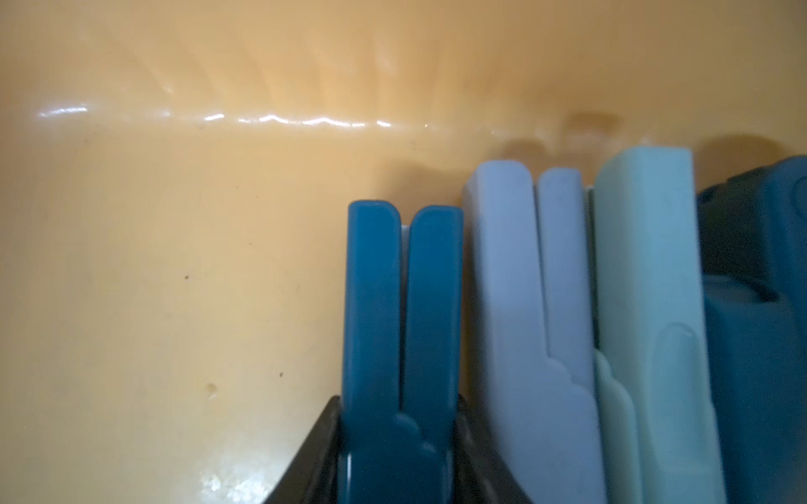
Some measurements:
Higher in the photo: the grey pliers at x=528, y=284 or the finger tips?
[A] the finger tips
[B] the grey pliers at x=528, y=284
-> [B] the grey pliers at x=528, y=284
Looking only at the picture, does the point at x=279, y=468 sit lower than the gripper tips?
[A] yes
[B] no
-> [A] yes
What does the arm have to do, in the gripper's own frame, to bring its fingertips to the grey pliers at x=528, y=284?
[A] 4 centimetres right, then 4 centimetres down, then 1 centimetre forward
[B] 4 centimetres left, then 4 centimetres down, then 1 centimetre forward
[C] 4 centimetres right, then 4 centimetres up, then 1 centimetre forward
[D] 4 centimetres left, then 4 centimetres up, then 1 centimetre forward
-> [C] 4 centimetres right, then 4 centimetres up, then 1 centimetre forward
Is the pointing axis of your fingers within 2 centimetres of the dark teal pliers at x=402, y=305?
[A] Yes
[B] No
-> [B] No
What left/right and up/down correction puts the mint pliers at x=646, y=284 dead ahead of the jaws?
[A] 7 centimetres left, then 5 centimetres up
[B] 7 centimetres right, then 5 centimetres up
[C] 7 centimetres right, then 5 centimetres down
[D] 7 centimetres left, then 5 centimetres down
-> [B] 7 centimetres right, then 5 centimetres up
